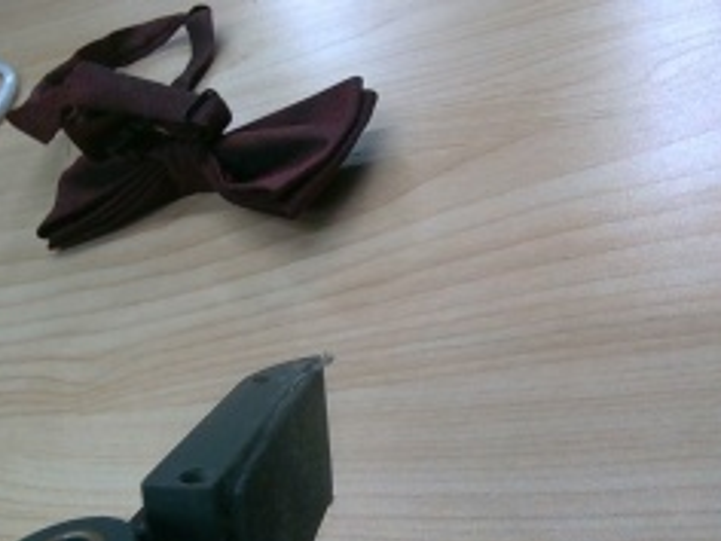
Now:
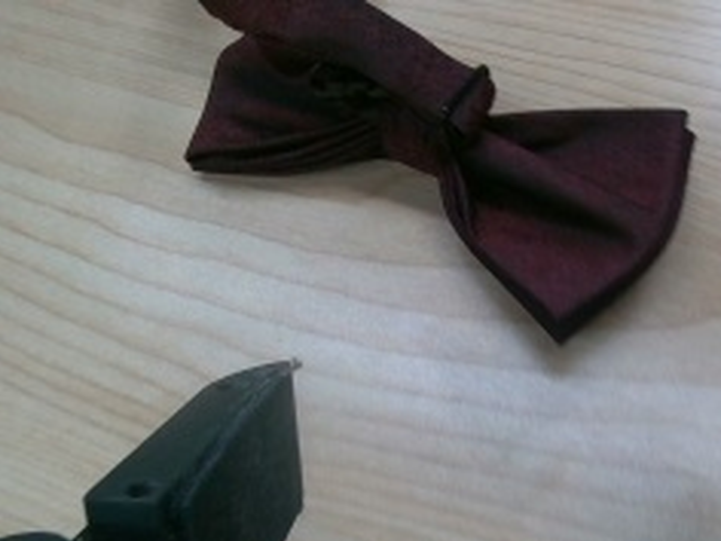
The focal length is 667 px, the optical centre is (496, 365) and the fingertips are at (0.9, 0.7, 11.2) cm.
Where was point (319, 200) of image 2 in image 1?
[140, 234]
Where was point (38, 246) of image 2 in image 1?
out of view
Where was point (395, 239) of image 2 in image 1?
[196, 232]
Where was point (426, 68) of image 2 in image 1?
[168, 98]
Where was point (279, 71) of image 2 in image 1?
[96, 161]
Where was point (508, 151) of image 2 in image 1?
[244, 134]
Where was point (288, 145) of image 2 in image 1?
[106, 196]
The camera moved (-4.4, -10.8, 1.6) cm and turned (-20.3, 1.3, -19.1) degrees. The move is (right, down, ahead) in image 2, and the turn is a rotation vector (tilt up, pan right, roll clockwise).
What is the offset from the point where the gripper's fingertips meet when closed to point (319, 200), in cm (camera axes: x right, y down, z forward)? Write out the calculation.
Same point in image 1: (140, 234)
Lens distortion: small
Without the rotation = (140, 234) rotated by (20.3, -1.3, 19.1) degrees = (171, -187)
Disparity in y = -187 − 200 = -387 px
Pixels from centre = -187 − 365 = -552 px
Depth = (focal length × move down − pixels from centre × move ahead) ÷ disparity = (667 × (-10.8) − (-552) × 1.6) ÷ (-387) = (-7203.6 − (-883.2)) ÷ (-387) = -6320.4 ÷ (-387) = 16.3 cm
Right of the camera = (x − centre x) × depth ÷ focal length = (319 − 496) × 16.3 ÷ 667 = -4.3 cm
Down from the camera = (y − centre y) × depth ÷ focal length = (200 − 365) × 16.3 ÷ 667 = -4.0 cm
Offset = (right, down, depth) − fingertips = (-4.3, -4.0, 16.3) − (0.9, 0.7, 11.2) = (-5.2, -4.7, 5.1) cm
Between the fingers? no
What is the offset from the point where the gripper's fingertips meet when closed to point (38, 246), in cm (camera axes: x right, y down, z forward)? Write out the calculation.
Same point in image 1: out of view, so can't triangulate
Depth by eye ≈ 16.4 cm
Right of the camera ≈ -11.4 cm
Down from the camera ≈ -3.0 cm
Offset = (right, down, depth) − fingertips = (-11.4, -3.0, 16.4) − (0.9, 0.7, 11.2) = (-12.3, -3.7, 5.2) cm
Between the fingers? no
